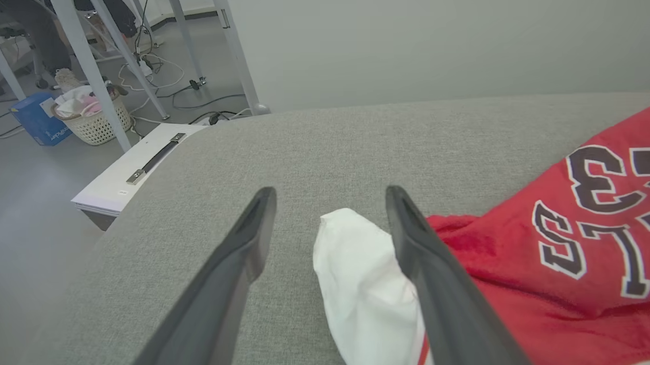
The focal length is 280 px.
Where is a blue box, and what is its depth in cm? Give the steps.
Location: (45, 127)
Edges: (28, 97), (54, 144)
Size in the image = √((54 − 28)² + (144 − 97)²) = 54 px
Physical size ≈ 21.0 cm
Distance from the camera = focal length × physical size / size in the image = 280 × 21.0 / 54 = 108.9 cm
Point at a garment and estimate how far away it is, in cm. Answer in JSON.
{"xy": [571, 255], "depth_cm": 15.5}
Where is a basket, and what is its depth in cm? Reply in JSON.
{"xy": [91, 129], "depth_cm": 108.6}
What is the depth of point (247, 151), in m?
0.346
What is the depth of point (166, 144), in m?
0.755
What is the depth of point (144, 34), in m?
2.169
